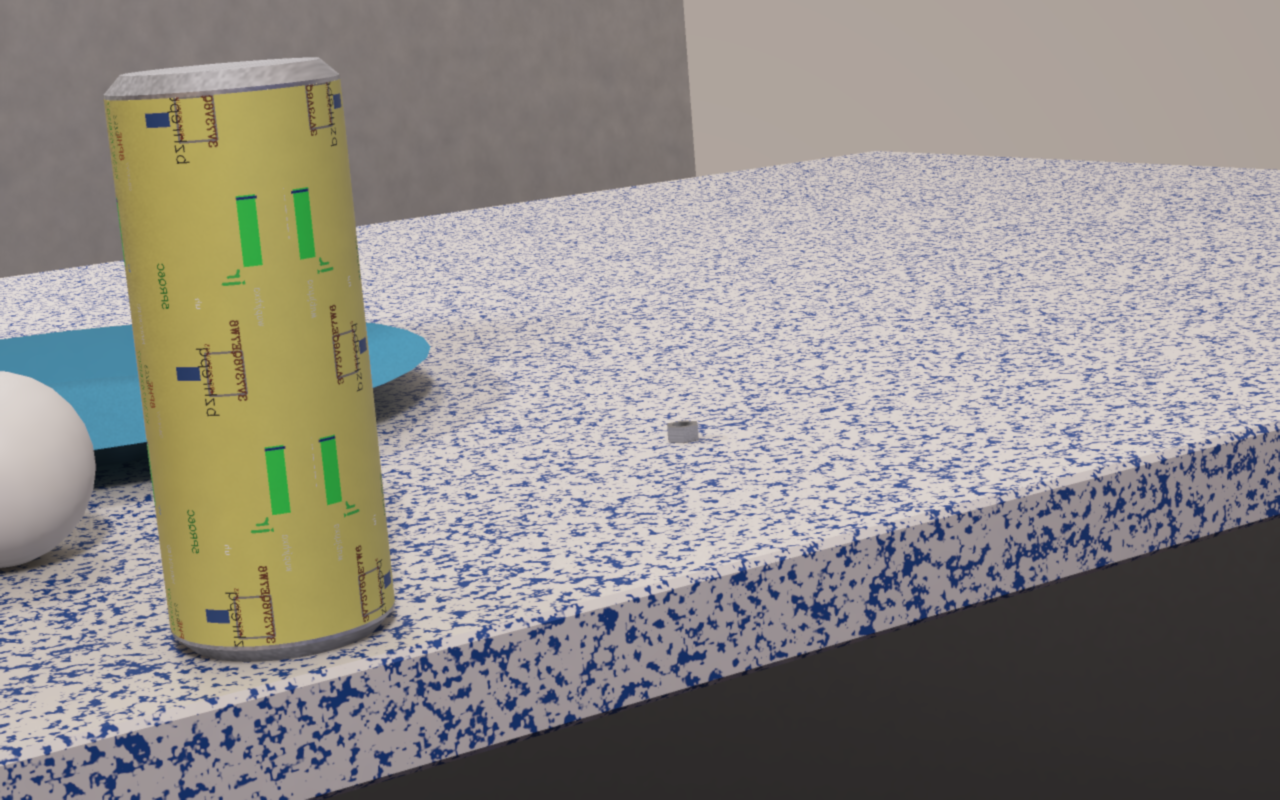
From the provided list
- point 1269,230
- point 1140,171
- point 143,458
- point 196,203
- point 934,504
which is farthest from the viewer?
point 1140,171

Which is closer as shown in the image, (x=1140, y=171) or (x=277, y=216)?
(x=277, y=216)

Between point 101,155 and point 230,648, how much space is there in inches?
158.44

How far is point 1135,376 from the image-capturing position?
73.8 centimetres

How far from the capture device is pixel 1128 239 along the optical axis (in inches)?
41.47

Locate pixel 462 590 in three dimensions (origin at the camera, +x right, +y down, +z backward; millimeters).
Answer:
(-44, 47, -547)

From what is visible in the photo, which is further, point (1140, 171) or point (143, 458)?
point (1140, 171)

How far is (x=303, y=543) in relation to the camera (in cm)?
49.5

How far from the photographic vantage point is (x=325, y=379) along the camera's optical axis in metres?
0.49

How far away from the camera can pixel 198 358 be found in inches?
19.11

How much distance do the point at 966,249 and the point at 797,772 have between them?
6.565ft

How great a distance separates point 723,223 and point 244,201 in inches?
30.51

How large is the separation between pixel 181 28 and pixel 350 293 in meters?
4.17

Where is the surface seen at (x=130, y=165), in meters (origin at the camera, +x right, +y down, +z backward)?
(-0.112, -0.052, -0.484)

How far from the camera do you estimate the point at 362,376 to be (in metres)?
0.51

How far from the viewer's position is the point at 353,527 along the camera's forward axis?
50.3 centimetres

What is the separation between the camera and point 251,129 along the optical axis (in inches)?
18.75
